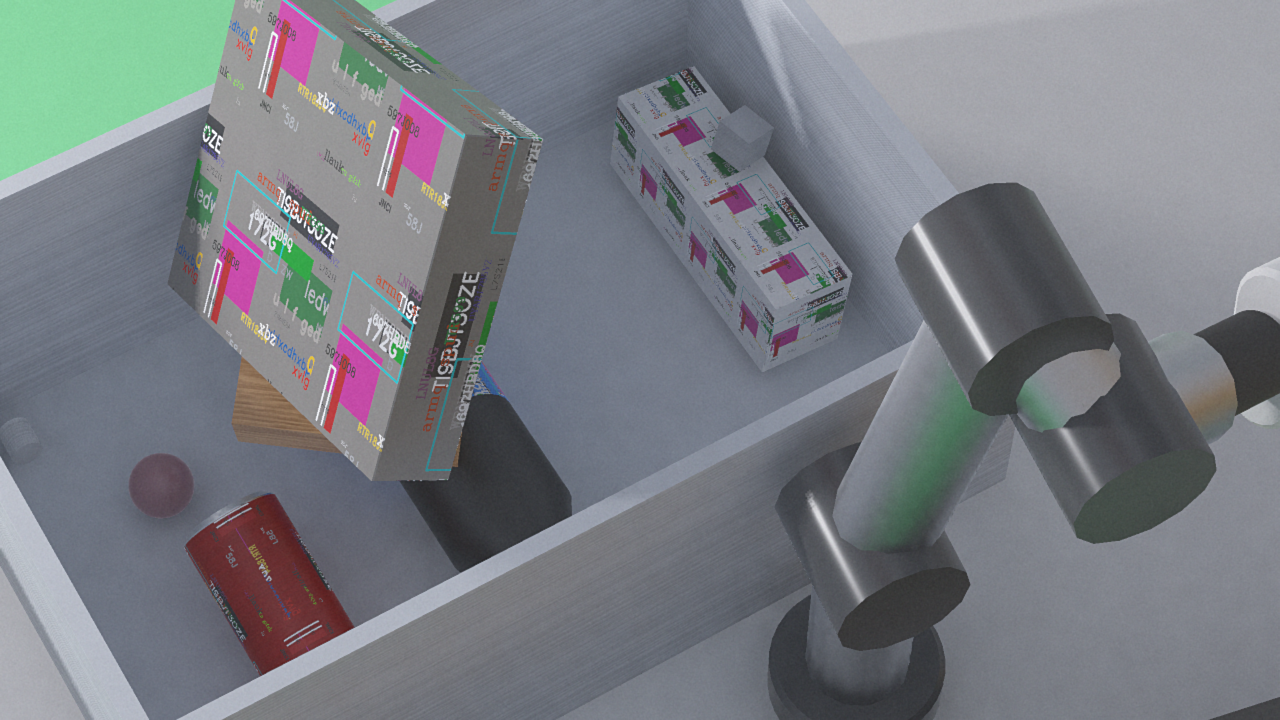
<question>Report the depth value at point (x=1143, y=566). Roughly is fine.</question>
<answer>Around 2.1 meters</answer>
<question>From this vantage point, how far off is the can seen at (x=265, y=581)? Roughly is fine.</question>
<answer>Around 2.0 meters</answer>
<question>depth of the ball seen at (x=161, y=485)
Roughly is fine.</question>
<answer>Around 2.0 meters</answer>
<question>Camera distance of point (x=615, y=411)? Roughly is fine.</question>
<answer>Around 2.1 meters</answer>
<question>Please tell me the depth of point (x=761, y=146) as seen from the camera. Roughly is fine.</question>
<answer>Around 2.1 meters</answer>
